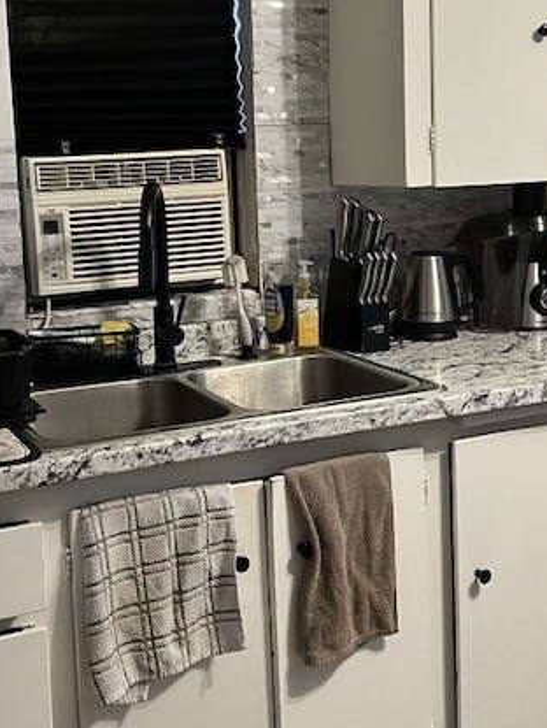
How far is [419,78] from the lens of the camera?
96.6 inches

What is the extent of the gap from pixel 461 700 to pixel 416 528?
39cm

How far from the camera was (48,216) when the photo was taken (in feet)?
8.05

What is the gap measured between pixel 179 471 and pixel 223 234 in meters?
0.86

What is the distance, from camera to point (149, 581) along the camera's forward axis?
197cm

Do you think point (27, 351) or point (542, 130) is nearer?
point (27, 351)

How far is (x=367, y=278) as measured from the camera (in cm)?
258

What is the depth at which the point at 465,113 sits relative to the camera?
2510 millimetres

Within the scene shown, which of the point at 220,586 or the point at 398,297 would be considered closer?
the point at 220,586

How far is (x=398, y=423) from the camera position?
2143mm

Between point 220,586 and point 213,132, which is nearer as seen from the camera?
point 220,586

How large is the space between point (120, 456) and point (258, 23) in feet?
4.07

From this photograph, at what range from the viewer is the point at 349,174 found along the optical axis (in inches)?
106

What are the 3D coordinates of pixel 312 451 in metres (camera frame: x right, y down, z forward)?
(0.07, 0.16, 2.12)

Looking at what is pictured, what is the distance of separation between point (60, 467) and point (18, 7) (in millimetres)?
1134

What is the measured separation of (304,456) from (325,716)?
50 centimetres

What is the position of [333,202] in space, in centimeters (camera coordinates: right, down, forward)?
(15, -41, 278)

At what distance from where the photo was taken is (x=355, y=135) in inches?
104

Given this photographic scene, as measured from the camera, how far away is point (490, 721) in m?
2.39

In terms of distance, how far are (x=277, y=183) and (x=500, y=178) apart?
21.1 inches

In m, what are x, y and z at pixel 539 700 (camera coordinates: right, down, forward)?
(0.56, 0.70, 2.45)
